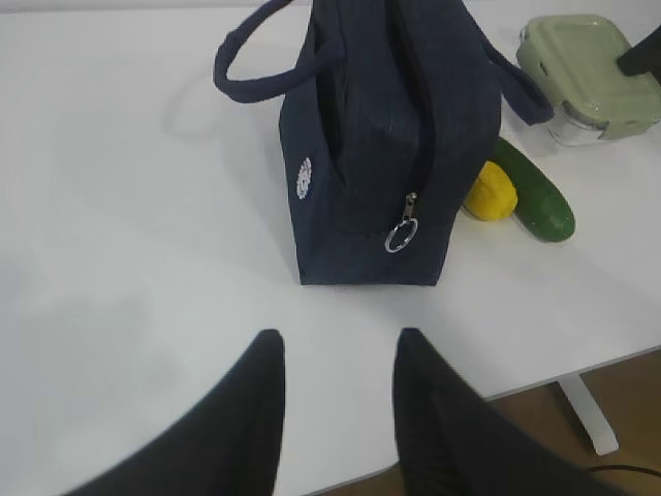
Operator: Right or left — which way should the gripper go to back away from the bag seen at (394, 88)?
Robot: left
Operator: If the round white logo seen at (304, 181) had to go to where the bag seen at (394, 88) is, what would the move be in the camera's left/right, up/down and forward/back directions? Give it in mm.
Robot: 60 millimeters right, 48 millimeters up, 97 millimeters back
